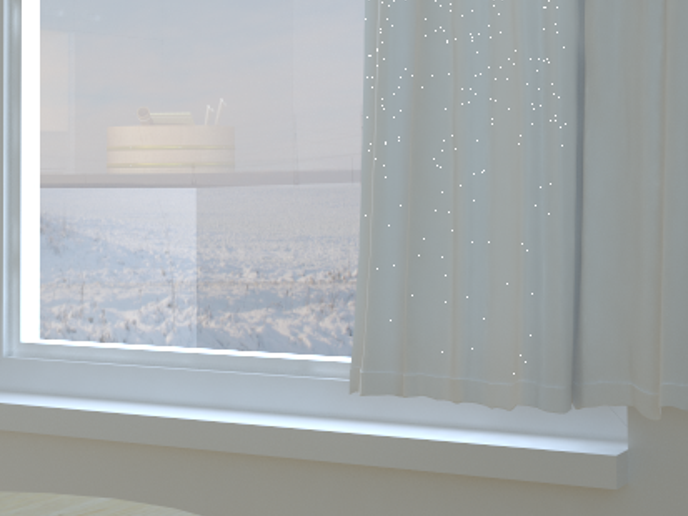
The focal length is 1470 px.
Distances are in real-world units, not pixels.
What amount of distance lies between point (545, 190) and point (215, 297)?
2.59ft

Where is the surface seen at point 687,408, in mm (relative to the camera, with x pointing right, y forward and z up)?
(470, 2026, -206)

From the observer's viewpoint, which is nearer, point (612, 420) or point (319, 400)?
point (612, 420)

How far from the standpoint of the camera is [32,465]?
281 cm

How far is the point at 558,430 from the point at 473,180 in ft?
1.42

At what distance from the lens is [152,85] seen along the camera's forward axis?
2744mm

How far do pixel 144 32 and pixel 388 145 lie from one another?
68cm

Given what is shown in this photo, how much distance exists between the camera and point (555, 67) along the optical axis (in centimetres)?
210

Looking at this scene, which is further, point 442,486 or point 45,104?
point 45,104

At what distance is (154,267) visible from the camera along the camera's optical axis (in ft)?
9.07

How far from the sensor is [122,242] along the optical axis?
9.18 ft

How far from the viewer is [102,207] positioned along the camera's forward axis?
2817 mm

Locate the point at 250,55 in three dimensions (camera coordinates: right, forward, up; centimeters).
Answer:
(-17, 263, 36)

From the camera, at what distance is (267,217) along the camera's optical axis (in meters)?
2.63

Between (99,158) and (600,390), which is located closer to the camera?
(600,390)

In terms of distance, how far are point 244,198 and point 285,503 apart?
1.75 feet

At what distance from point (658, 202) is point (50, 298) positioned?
1311 millimetres

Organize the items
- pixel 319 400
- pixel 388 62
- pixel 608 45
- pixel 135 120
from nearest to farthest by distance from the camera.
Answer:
pixel 608 45 < pixel 388 62 < pixel 319 400 < pixel 135 120

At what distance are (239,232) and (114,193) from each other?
291 mm

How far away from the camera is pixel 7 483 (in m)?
2.85

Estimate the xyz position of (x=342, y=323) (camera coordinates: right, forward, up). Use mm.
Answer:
(-2, 2562, -111)

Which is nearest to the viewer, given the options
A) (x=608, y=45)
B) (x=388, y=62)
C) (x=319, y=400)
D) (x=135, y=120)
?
(x=608, y=45)

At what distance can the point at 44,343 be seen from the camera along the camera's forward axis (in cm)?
289
